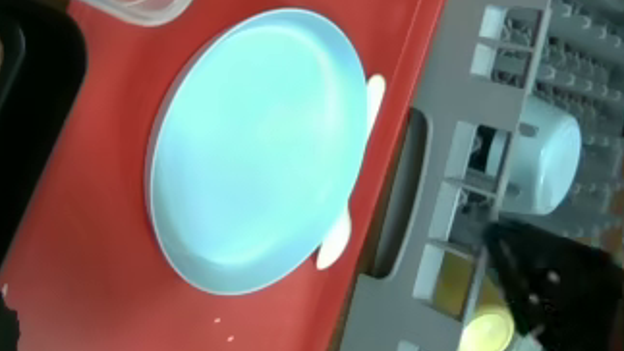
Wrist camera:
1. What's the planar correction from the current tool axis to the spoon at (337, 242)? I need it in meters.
0.02 meters right; 0.25 meters down
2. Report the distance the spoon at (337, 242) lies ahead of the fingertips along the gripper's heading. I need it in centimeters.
32 centimeters
